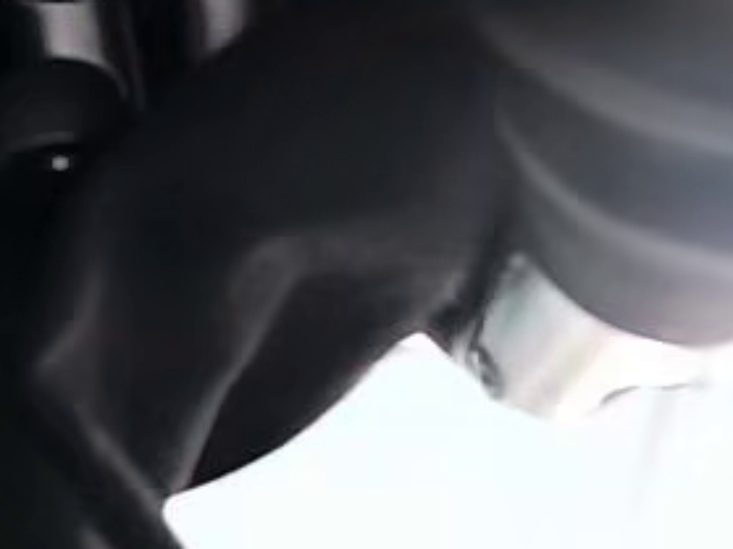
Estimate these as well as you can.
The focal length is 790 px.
**What's the distance to the surface at (679, 374) from the camera position (cm)?**
~9 cm

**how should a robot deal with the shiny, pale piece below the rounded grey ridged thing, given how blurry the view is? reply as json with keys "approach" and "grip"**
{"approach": "slowly, after getting a clearer view", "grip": "light, in case it's slippery or fragile"}

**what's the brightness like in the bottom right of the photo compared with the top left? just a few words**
much brighter, nearly pure white

**distance the spot at (269, 221) and the surface at (689, 342)
I need it in cm.**
~4 cm

**What's the z-distance of the spot at (269, 221) from the camera (cm)?**
~7 cm

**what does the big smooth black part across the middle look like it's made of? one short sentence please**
it looks like it could be black plastic, though the blur makes it hard to be sure.

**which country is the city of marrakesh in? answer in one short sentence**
marrakesh is in morocco.

